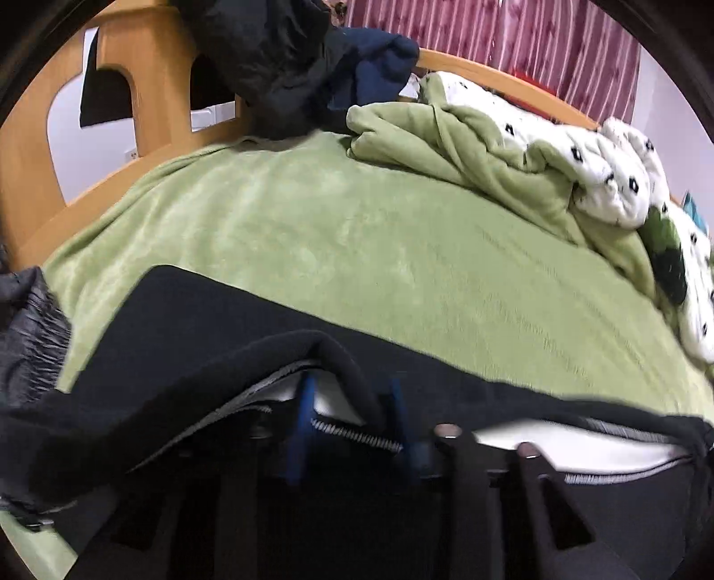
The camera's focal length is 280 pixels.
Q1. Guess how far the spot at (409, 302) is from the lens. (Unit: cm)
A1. 21.0 cm.

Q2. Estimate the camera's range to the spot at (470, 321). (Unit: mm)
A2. 204 mm.

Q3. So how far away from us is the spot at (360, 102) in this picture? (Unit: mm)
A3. 459 mm.

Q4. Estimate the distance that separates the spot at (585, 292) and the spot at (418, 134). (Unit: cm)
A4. 34.8 cm.

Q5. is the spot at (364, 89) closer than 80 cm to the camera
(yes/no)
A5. Yes.

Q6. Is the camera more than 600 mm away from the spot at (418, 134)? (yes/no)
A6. No.

